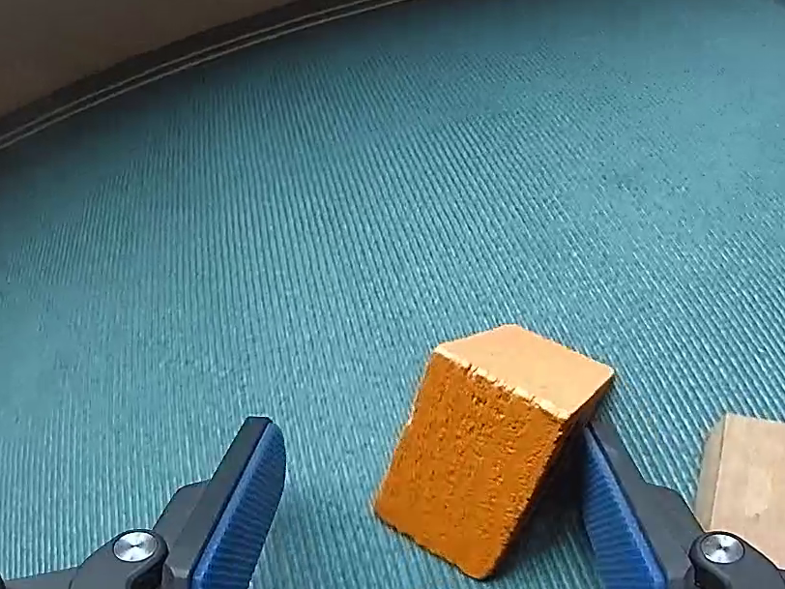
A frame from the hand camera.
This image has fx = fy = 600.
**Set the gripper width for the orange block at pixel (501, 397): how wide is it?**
Close to 2.8 centimeters.

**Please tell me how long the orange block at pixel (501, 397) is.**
That's around 4.9 centimeters.

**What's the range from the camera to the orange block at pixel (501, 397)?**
Somewhere near 10.4 centimeters.

